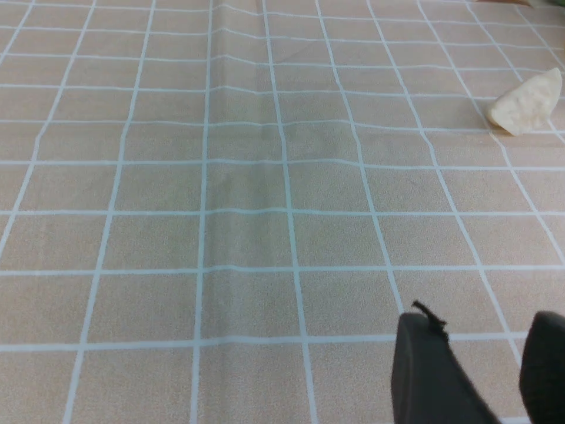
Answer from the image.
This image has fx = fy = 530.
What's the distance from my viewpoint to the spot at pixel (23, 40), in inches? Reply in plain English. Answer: It's about 15.4 inches away.
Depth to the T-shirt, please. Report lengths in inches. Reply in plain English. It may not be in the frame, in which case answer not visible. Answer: not visible
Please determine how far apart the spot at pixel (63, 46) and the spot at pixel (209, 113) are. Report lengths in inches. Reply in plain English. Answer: Around 5.3 inches.
